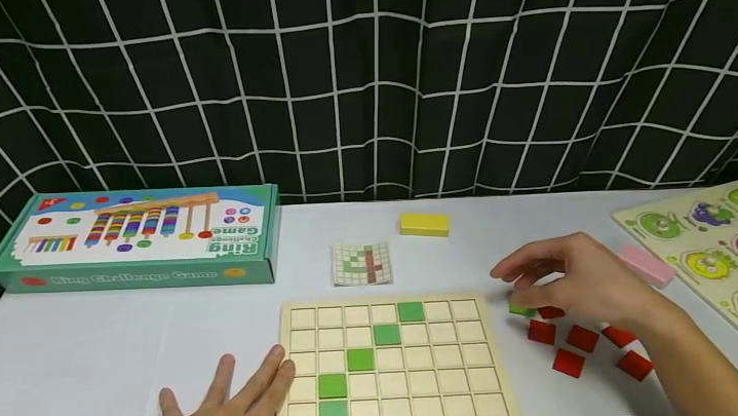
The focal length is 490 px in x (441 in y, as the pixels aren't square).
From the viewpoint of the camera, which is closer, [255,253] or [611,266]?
[611,266]

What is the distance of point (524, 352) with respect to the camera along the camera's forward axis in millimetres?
486

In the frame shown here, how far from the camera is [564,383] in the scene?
1.514 ft

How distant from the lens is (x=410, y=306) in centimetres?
52.3

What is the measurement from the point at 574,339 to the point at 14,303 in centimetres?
61.2

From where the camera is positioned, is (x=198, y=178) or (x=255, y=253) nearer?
(x=255, y=253)

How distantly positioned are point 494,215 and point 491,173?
69 mm

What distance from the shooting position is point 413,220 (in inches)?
24.86

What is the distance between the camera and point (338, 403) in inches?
17.42

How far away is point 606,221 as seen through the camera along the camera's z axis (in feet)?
2.052

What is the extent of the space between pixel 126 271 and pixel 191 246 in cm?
7.9

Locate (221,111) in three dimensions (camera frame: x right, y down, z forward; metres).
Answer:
(-0.169, -0.122, 0.562)

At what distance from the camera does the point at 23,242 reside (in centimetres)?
54.0

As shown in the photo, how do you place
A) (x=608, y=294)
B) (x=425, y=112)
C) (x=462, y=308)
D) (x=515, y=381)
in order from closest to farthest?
(x=608, y=294), (x=515, y=381), (x=462, y=308), (x=425, y=112)

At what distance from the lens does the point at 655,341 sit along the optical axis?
0.381m

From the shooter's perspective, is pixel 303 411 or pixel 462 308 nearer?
pixel 303 411

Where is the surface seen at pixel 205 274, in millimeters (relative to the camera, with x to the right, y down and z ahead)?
(-185, 83, 538)

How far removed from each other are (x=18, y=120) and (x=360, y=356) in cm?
49.6

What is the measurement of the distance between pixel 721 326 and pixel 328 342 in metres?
0.406

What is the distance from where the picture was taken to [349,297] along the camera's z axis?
0.537m

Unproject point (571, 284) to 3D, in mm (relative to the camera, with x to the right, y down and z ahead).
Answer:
(176, 74, 429)

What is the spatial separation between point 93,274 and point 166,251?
0.285 ft

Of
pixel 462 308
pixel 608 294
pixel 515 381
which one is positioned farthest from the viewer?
pixel 462 308
